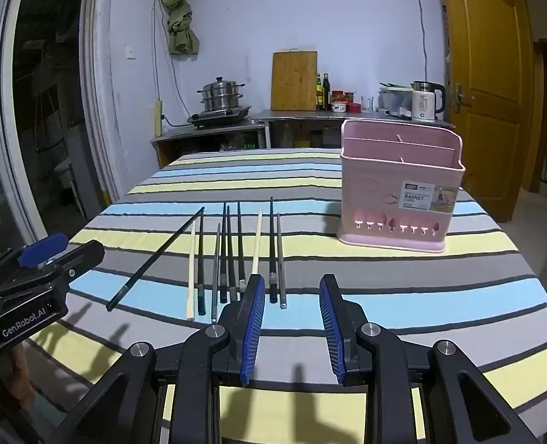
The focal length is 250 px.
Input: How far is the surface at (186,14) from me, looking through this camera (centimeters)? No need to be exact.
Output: 126 cm
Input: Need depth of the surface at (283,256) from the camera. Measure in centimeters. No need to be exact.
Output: 29 cm
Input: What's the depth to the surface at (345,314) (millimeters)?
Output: 85 mm
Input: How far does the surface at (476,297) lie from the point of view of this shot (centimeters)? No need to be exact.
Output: 19 cm
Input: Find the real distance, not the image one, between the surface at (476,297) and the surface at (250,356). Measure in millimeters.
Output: 250 mm
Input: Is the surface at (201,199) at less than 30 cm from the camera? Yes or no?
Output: no
